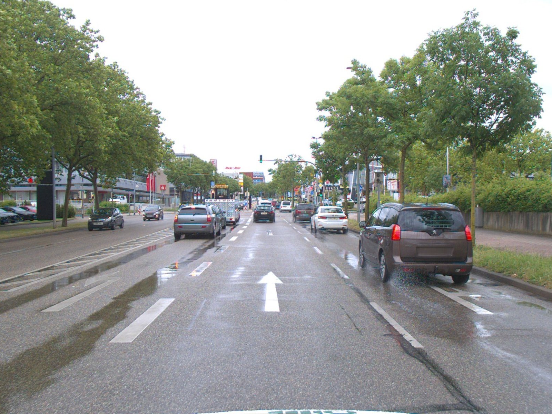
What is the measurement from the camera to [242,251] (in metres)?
18.3

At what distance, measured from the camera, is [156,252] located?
18.2 m

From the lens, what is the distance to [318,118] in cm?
3197

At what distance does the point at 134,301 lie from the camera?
9.00 m

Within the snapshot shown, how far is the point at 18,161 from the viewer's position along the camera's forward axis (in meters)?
41.6

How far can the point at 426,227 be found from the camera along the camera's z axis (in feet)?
35.2

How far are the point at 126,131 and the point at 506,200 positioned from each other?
86.8 ft

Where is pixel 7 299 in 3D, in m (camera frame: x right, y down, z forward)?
(-4.44, 1.47, 9.30)

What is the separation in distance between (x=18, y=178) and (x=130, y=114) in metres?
9.10

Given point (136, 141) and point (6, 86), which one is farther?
point (136, 141)

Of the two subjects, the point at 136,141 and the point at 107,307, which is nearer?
the point at 107,307

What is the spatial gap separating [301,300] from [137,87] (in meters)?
45.6

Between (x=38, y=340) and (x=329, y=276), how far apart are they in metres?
7.12

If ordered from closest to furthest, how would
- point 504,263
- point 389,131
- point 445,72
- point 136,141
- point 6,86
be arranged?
point 504,263 < point 445,72 < point 6,86 < point 389,131 < point 136,141

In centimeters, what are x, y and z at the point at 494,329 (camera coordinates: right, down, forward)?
(282, 150, 715)

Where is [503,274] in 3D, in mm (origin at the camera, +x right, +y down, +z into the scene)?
(4911, 1378, 11965)

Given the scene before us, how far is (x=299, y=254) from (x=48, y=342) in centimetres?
1140

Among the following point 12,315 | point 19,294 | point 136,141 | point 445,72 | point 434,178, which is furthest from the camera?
point 434,178

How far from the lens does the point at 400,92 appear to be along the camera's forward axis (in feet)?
78.5

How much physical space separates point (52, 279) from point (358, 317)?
7014 millimetres

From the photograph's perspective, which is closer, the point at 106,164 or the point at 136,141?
the point at 136,141

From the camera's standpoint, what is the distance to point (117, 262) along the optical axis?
49.6 feet

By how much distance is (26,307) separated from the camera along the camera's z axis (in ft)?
28.0
